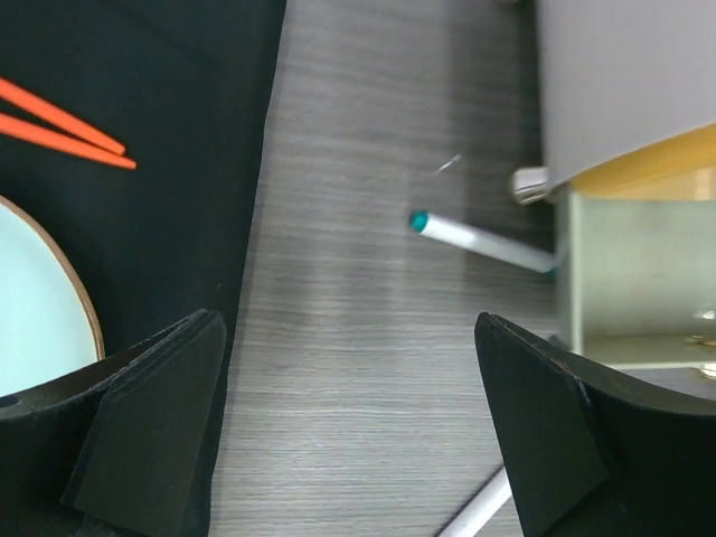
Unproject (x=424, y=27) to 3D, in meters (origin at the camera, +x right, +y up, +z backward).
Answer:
(0.040, 0.148, -0.264)

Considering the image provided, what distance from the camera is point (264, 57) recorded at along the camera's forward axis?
0.770ft

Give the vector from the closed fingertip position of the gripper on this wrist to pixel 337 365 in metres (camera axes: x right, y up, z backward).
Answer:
(-0.009, -0.036, -0.102)

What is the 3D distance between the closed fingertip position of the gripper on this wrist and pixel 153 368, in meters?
0.067

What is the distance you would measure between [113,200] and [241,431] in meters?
0.139

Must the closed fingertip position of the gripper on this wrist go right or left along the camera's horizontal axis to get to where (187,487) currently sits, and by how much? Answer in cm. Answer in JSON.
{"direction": "left", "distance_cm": 4.4}

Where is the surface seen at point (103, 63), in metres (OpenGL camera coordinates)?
(-0.131, 0.106, -0.223)

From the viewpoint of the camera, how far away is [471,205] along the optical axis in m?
0.269

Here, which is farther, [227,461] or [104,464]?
[227,461]

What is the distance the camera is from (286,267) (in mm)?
247

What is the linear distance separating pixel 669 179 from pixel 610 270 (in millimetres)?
127

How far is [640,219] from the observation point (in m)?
0.266

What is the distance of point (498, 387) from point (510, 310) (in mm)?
155

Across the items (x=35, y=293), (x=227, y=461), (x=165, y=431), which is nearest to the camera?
(x=165, y=431)

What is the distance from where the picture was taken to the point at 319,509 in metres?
0.248

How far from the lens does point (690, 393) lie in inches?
11.74

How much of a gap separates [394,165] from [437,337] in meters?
0.106

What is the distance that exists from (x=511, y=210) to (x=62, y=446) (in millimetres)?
258

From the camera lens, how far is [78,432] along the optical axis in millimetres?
72

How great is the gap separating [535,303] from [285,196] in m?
0.167

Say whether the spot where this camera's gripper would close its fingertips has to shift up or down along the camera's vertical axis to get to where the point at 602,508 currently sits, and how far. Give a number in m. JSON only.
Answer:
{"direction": "down", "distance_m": 0.023}

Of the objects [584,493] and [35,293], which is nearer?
[584,493]

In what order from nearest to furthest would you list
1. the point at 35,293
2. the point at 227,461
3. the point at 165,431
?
the point at 165,431, the point at 35,293, the point at 227,461

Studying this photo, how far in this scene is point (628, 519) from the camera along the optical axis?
0.071 m

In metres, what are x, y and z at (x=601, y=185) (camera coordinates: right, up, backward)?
(0.090, 0.032, -0.162)

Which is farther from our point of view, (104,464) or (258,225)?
(258,225)

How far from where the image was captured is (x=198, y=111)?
0.229 metres
